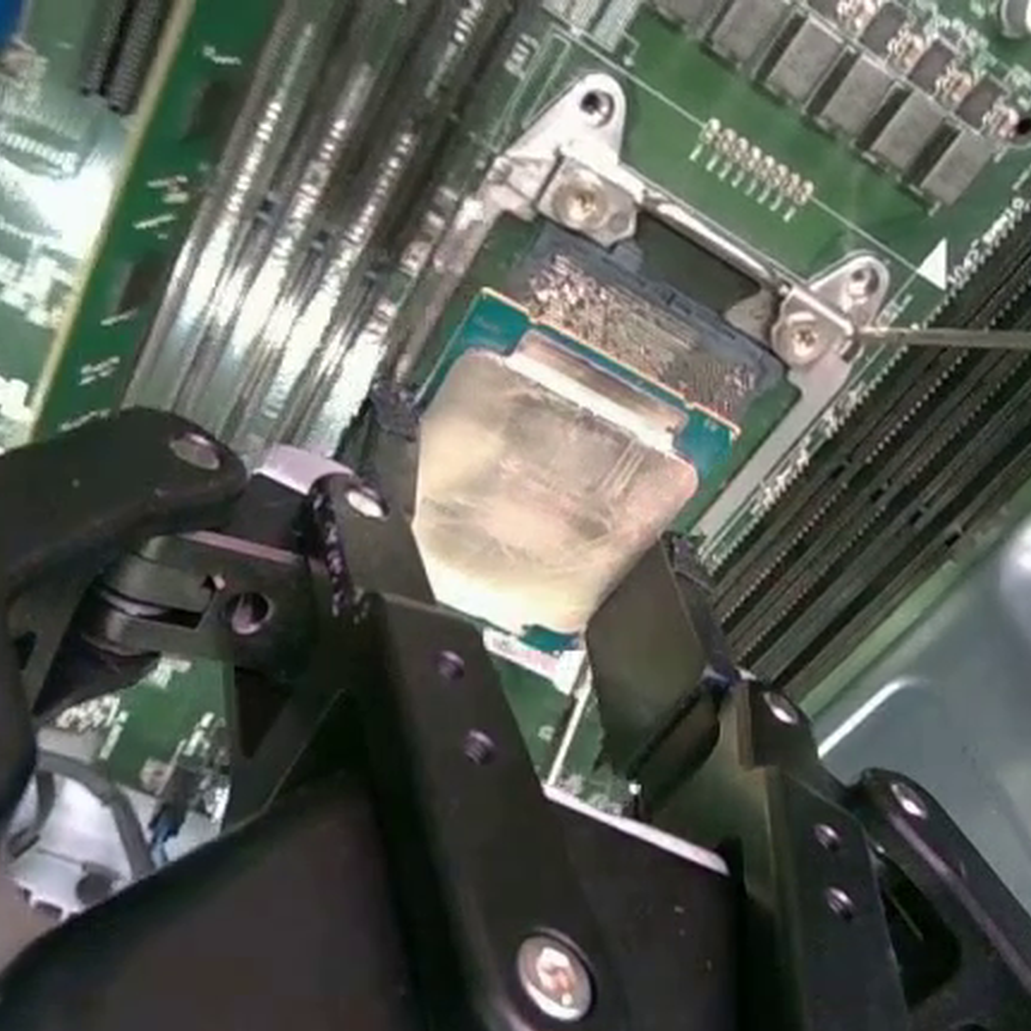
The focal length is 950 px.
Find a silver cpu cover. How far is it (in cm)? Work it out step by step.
Location: (556, 477)
Opposite edges: (422, 433), (645, 549)
Span in the image = sqrt((645 - 422)^2 + (549 - 433)^2) = 251 px
Actual span ≈ 4.0 cm
Distance = focal length * actual span / span in the image = 950 * 4.0 / 251 = 15.1 cm
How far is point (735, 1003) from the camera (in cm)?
7.6
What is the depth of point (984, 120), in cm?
14.9
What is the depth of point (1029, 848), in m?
0.163
